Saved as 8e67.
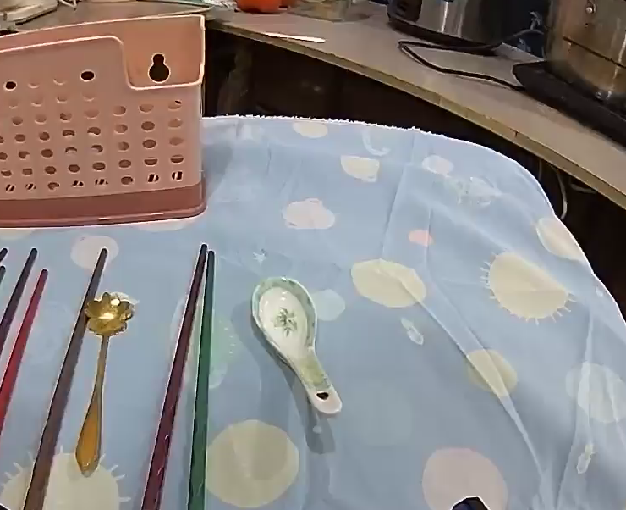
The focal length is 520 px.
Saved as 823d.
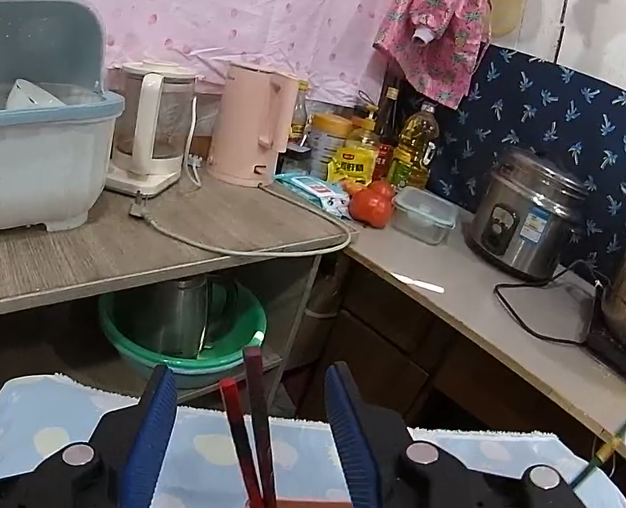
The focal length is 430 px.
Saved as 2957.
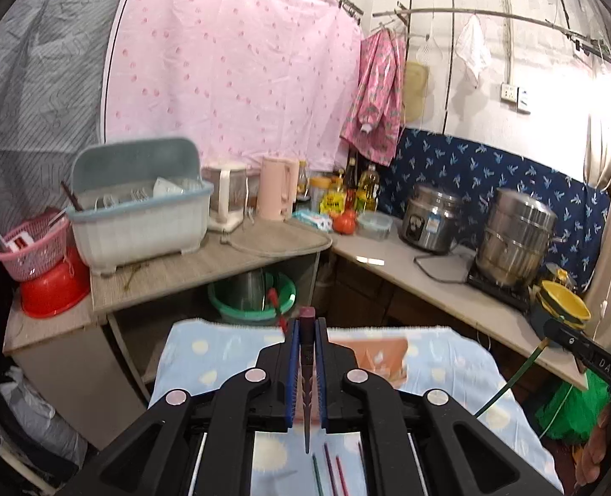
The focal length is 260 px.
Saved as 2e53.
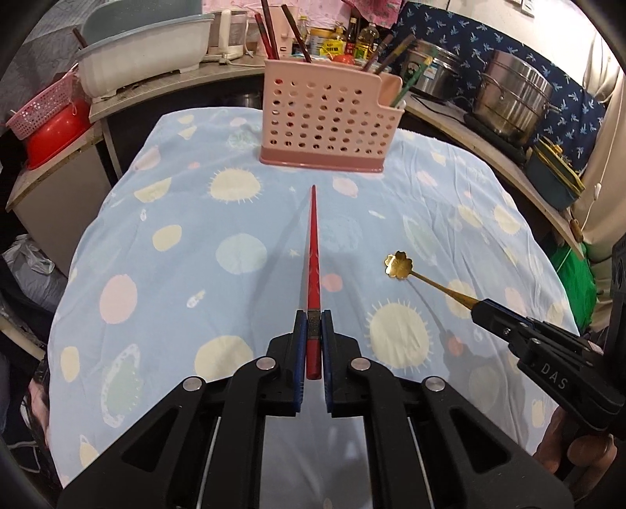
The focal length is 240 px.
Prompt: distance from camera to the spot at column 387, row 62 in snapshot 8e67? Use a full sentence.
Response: Along the camera's viewing axis, the spot at column 387, row 62 in snapshot 8e67 is 783 mm out.

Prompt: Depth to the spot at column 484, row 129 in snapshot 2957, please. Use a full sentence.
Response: The spot at column 484, row 129 in snapshot 2957 has a depth from the camera of 989 mm.

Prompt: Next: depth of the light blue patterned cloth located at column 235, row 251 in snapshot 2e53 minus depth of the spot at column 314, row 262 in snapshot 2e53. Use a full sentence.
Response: The camera's distance to the light blue patterned cloth located at column 235, row 251 in snapshot 2e53 is greater than its distance to the spot at column 314, row 262 in snapshot 2e53 by 57 mm.

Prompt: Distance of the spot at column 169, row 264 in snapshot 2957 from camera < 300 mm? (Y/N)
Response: N

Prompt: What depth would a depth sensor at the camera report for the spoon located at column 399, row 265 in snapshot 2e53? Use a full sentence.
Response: As far as I can tell, the spoon located at column 399, row 265 in snapshot 2e53 is 236 mm from the camera.

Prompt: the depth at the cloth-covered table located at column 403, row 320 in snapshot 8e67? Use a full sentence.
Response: Seen from the camera, the cloth-covered table located at column 403, row 320 in snapshot 8e67 lies at a depth of 325 mm.

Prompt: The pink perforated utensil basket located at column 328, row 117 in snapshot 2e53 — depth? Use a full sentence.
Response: The depth at the pink perforated utensil basket located at column 328, row 117 in snapshot 2e53 is 266 mm.

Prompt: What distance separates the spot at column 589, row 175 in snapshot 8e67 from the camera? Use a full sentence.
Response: The camera is separated from the spot at column 589, row 175 in snapshot 8e67 by 571 mm.

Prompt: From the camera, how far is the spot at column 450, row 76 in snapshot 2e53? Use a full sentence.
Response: From the lens, the spot at column 450, row 76 in snapshot 2e53 is about 683 mm away.

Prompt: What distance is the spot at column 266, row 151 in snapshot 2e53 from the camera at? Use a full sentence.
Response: The picture puts the spot at column 266, row 151 in snapshot 2e53 at a depth of 306 mm.

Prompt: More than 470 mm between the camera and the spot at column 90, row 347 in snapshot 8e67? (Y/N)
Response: N

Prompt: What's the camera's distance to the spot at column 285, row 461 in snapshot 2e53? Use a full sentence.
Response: Relative to the camera, the spot at column 285, row 461 in snapshot 2e53 sits at a depth of 119 mm.

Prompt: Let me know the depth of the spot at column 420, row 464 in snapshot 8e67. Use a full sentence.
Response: From the lens, the spot at column 420, row 464 in snapshot 8e67 is about 243 mm away.

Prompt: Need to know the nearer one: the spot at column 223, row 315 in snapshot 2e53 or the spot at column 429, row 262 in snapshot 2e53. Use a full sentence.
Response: Between the spot at column 223, row 315 in snapshot 2e53 and the spot at column 429, row 262 in snapshot 2e53, the lens is nearest to the spot at column 223, row 315 in snapshot 2e53.

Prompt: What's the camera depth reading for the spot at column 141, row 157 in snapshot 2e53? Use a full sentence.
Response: The estimated depth of the spot at column 141, row 157 in snapshot 2e53 from the camera is 279 mm.

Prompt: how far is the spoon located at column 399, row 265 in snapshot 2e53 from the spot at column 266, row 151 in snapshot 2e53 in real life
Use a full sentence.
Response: The real-world distance between the spot at column 266, row 151 in snapshot 2e53 and the spoon located at column 399, row 265 in snapshot 2e53 is approximately 227 mm.

